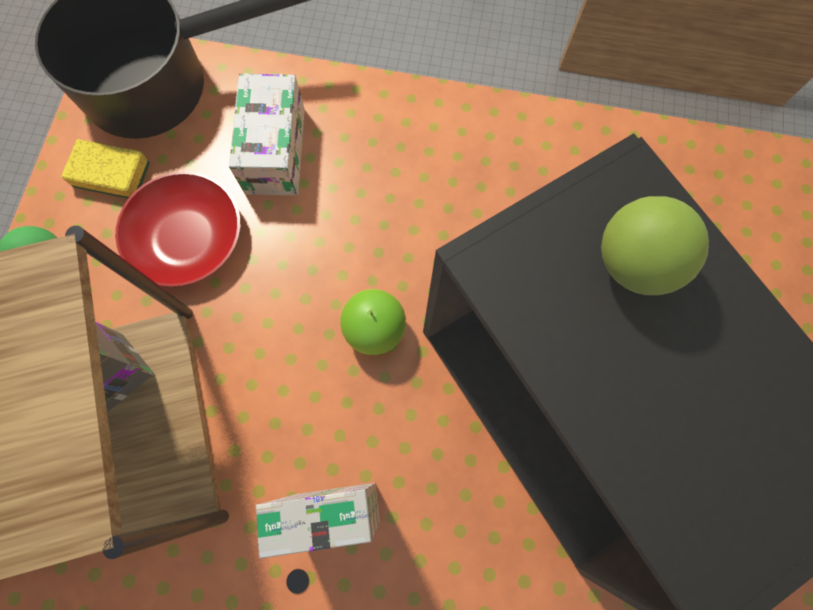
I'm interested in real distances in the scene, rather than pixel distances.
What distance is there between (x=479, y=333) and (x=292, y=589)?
34.3cm

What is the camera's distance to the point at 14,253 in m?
0.443

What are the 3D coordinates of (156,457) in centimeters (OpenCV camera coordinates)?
(-27.3, 16.7, 62.3)

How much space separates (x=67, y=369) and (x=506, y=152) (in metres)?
0.559

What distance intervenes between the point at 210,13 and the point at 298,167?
0.664 ft

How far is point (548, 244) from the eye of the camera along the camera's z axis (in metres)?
0.422

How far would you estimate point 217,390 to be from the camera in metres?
0.659

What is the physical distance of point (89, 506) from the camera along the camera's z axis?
394 millimetres

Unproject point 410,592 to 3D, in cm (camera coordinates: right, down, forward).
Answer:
(0.4, 30.4, 60.3)

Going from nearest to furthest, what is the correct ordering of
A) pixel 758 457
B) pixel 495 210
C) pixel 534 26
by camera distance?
1. pixel 758 457
2. pixel 495 210
3. pixel 534 26

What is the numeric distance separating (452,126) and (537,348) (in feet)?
1.460

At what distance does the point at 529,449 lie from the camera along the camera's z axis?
0.633 meters

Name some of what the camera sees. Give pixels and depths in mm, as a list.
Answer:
- ball (655,245): 356 mm
- box (317,520): 449 mm

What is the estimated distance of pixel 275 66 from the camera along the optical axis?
2.555 feet

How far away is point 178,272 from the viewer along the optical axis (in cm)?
68.9

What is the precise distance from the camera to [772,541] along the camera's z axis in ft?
1.206

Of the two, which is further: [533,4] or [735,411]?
[533,4]
